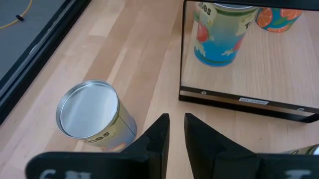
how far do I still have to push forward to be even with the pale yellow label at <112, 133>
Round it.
Something like 6 cm.

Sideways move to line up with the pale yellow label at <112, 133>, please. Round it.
6 cm left.

